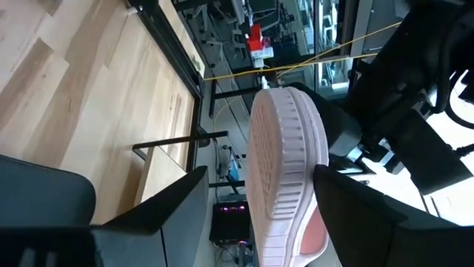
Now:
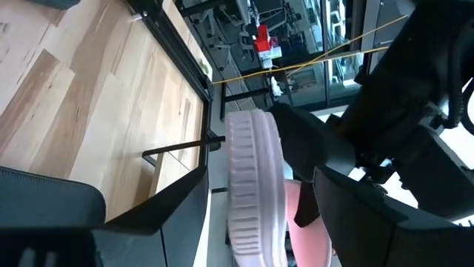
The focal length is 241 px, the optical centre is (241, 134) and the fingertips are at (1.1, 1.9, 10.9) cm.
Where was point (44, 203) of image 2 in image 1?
[38, 192]
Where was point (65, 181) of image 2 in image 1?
[61, 171]
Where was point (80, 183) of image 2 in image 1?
[74, 174]
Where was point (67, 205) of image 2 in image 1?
[60, 195]
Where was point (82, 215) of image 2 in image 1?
[74, 206]
